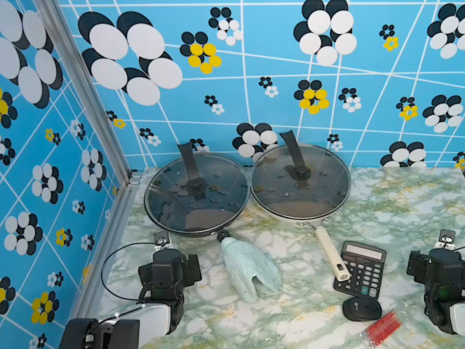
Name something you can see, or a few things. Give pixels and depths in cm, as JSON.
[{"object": "red items in bag", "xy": [379, 331], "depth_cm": 87.8}, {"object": "black computer mouse", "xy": [359, 308], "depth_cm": 89.5}]
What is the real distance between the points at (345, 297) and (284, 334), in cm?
18.7
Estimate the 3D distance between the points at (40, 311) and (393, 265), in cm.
89.8
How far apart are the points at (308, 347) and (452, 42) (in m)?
0.85
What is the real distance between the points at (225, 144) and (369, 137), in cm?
46.5
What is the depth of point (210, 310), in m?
0.93
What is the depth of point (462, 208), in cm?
114.1
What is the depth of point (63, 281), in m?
0.93
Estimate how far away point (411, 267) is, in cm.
89.6
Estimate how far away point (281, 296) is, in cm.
95.3
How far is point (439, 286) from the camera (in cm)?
73.1
